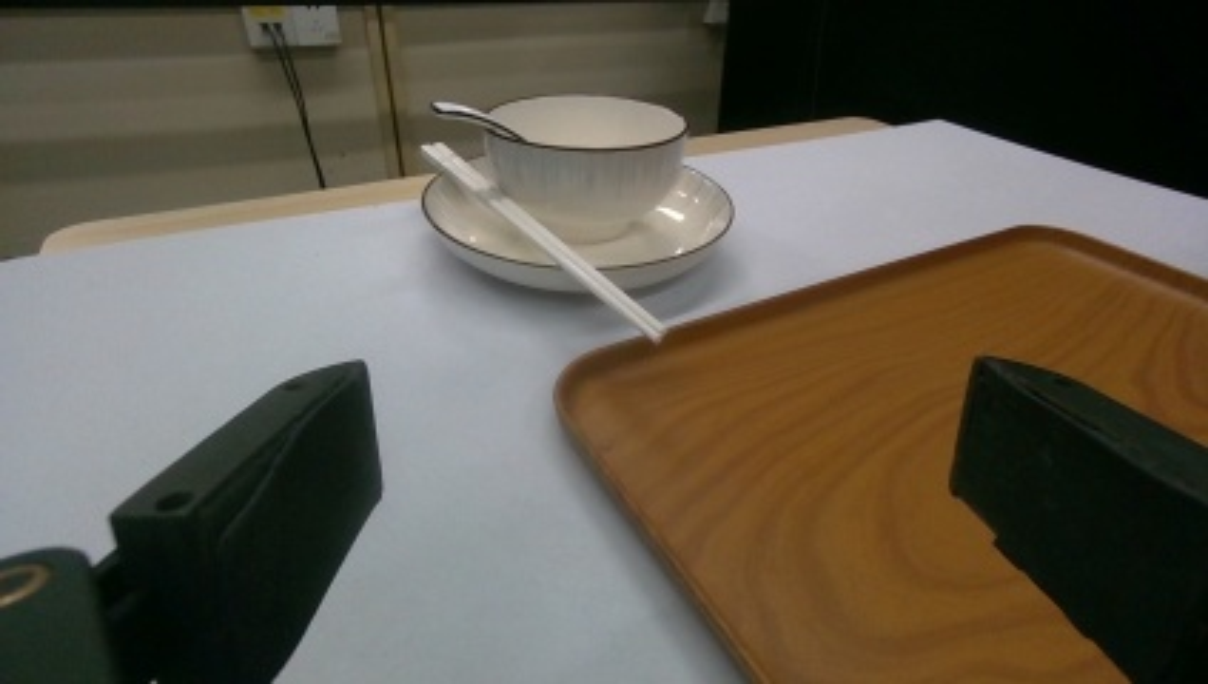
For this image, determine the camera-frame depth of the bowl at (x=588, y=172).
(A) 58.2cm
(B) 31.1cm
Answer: (B)
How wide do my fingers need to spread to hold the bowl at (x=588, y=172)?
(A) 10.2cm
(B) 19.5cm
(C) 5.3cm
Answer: (A)
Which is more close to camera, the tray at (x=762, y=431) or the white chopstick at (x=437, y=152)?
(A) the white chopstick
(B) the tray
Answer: (B)
